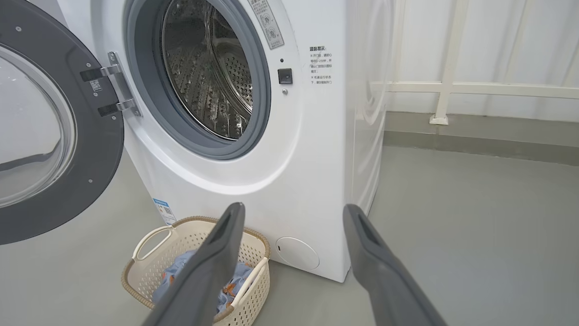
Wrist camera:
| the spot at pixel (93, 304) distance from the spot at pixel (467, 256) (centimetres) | 89 |
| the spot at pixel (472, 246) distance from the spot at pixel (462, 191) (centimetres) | 23 |
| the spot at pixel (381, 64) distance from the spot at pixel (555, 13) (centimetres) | 78 |
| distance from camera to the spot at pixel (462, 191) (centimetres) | 77 |
